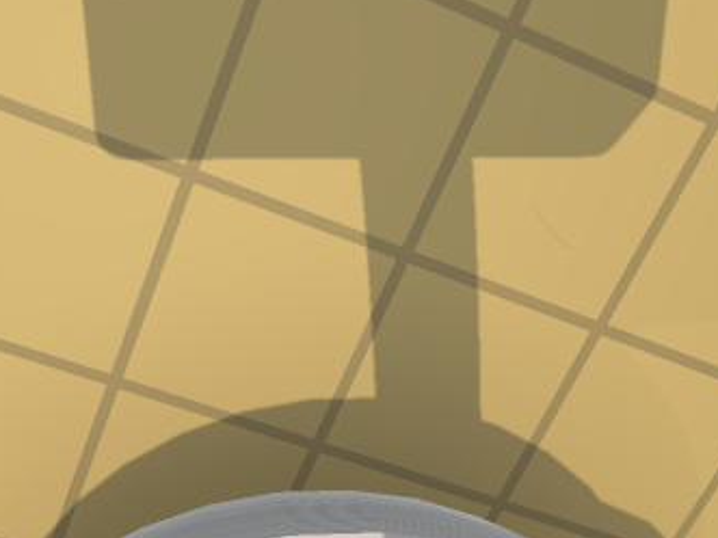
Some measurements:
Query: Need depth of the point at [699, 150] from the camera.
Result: Roughly 5.0 inches.
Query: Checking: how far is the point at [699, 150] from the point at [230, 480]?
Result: Roughly 3.9 inches.
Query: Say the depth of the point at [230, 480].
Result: Roughly 5.0 inches.
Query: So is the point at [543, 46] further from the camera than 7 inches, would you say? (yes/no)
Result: No.
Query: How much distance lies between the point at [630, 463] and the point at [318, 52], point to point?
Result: Roughly 3.8 inches.
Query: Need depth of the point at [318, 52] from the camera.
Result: Roughly 4.3 inches.
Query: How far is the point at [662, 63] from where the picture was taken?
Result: Roughly 4.8 inches.
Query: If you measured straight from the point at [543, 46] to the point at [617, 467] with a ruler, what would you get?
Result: Roughly 3.1 inches.
